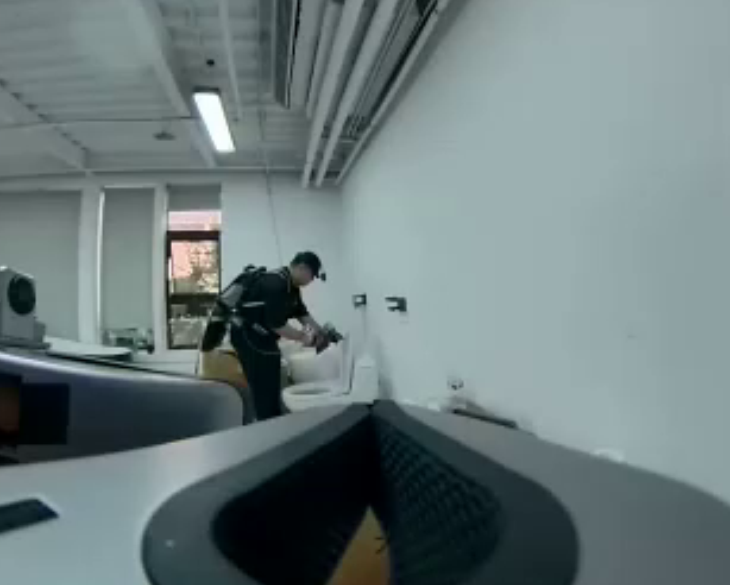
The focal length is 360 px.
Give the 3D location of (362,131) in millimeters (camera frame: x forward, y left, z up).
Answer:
(2930, 31, 1399)

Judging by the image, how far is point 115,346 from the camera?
4.02 metres

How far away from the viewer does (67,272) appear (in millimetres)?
3780

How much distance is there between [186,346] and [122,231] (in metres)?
1.64

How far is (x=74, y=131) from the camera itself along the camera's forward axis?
2.96m

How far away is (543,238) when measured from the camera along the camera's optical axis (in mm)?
1069

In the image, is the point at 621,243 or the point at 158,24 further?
the point at 158,24

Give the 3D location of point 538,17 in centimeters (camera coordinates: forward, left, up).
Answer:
(88.5, -57.0, 88.5)

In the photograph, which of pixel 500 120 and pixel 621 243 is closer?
pixel 621 243

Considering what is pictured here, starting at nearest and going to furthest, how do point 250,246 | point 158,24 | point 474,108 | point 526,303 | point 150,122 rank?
point 526,303, point 474,108, point 158,24, point 150,122, point 250,246

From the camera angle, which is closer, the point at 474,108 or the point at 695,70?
the point at 695,70

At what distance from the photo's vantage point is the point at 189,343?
14.124 ft

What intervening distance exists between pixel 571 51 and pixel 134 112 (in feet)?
11.20

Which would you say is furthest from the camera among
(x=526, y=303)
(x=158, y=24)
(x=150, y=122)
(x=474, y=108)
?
(x=150, y=122)

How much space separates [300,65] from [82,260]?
12.295 ft

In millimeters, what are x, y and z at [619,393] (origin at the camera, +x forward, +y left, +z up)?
(827, -663, -289)

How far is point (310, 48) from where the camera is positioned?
6.083ft

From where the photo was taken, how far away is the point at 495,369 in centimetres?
141.3

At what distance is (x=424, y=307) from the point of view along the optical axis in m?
2.09

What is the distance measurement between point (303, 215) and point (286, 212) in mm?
208

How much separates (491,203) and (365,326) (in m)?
2.34

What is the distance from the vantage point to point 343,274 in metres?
4.35

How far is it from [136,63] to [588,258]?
2.96 meters
